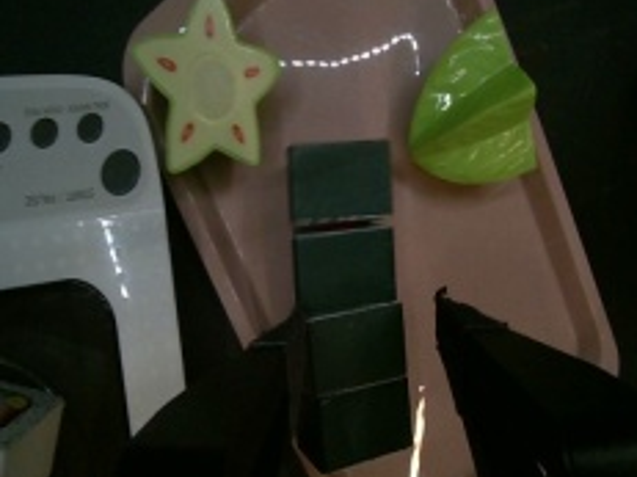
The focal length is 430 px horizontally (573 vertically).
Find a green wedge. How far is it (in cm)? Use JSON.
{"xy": [475, 111], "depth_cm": 15.8}
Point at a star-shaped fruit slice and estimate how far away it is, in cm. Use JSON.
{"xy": [205, 89], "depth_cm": 14.8}
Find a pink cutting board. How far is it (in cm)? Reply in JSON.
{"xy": [539, 288], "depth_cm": 20.5}
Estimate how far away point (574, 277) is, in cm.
20.0
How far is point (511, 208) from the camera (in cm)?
20.0
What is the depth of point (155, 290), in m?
0.149
